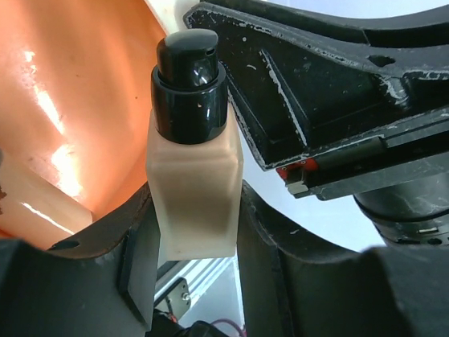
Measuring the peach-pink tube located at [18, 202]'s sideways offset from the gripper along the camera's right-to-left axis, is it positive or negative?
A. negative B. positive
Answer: B
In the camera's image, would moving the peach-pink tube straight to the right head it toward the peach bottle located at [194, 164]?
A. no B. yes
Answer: B
